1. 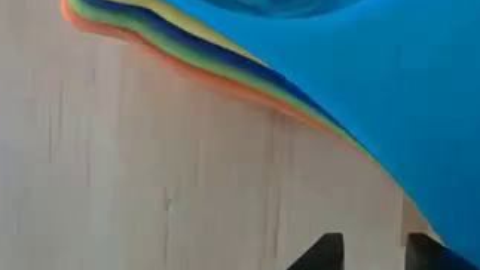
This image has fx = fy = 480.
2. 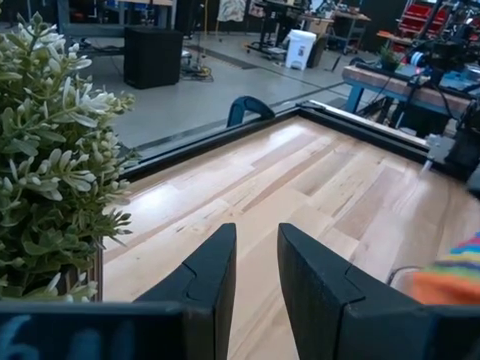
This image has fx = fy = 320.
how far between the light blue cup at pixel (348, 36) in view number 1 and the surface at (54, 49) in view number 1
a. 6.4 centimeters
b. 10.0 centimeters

b. 10.0 centimeters

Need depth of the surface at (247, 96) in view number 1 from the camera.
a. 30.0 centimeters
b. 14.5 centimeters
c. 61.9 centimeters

b. 14.5 centimeters

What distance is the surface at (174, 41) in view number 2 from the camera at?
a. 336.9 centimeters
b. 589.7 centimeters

a. 336.9 centimeters

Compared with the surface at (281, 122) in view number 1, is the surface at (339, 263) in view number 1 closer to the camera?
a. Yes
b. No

a. Yes

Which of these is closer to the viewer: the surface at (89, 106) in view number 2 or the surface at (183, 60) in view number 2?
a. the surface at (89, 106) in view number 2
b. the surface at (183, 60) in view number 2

a. the surface at (89, 106) in view number 2

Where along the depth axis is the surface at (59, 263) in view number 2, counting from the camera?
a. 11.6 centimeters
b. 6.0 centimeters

a. 11.6 centimeters

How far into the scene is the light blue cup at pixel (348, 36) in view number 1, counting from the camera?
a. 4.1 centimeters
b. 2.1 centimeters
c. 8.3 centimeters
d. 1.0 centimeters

c. 8.3 centimeters

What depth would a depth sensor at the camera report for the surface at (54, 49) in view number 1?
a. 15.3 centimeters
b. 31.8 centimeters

a. 15.3 centimeters

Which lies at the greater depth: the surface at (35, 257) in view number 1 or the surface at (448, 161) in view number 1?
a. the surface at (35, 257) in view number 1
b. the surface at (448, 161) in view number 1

a. the surface at (35, 257) in view number 1

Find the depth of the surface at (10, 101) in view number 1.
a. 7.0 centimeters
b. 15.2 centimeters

b. 15.2 centimeters

